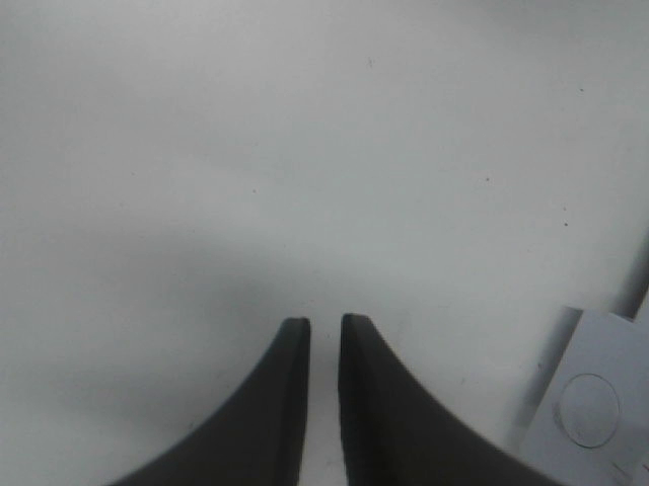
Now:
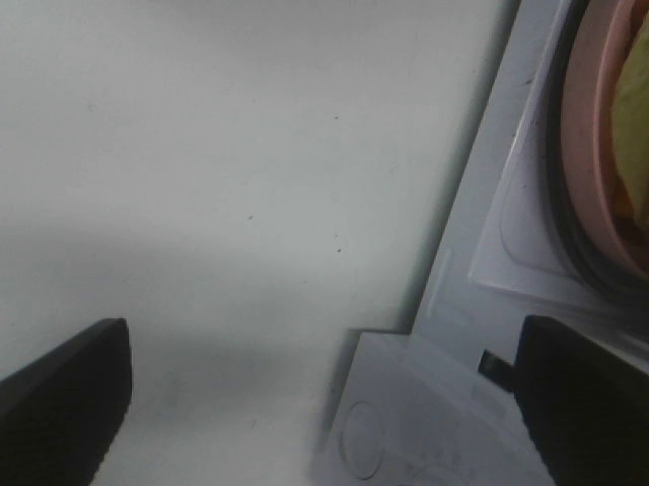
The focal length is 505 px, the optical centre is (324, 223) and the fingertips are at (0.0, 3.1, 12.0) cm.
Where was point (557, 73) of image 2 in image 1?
out of view
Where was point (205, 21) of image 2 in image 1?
out of view
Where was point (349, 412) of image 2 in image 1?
[568, 384]
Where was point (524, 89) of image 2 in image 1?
out of view
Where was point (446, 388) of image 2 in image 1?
out of view
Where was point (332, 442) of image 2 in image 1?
[542, 414]
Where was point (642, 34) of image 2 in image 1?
out of view
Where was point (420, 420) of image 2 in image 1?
out of view
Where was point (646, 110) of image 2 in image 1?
out of view
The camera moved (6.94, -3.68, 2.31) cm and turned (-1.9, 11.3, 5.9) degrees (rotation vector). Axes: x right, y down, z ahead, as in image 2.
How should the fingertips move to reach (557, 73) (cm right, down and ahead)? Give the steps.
Match in image 1: out of view, so can't triangulate
Depth ~ 26.4 cm
Right of the camera ~ 12.0 cm
Down from the camera ~ -7.7 cm
From the fingertips = (right, down, depth) - fingertips = (12.0, -7.7, 26.4) - (0.0, 3.1, 12.0) = (12.0, -10.8, 14.4) cm
If I closed now, would that point be between the fingertips? no
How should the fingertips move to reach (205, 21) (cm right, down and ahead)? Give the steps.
Match in image 1: out of view, so can't triangulate
Depth ~ 23.3 cm
Right of the camera = (x - centre x) * depth / focal length = (205 - 324) * 23.3 / 505 = -5.5 cm
Down from the camera = (y - centre y) * depth / focal length = (21 - 223) * 23.3 / 505 = -9.3 cm
From the fingertips = (right, down, depth) - fingertips = (-5.5, -9.3, 23.3) - (0.0, 3.1, 12.0) = (-5.5, -12.4, 11.3) cm
If I closed now, would that point be between the fingertips? no
